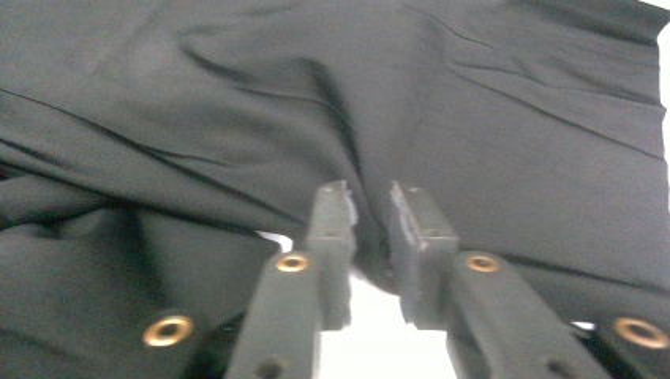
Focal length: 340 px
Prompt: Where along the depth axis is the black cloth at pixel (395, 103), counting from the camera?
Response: The depth of the black cloth at pixel (395, 103) is 7.5 inches.

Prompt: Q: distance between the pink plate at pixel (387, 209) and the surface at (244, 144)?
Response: This image doesn't seem to have a pink plate in it.

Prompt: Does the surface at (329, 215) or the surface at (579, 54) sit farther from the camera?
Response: Of the two, the surface at (329, 215) and the surface at (579, 54), the farther is the surface at (579, 54).

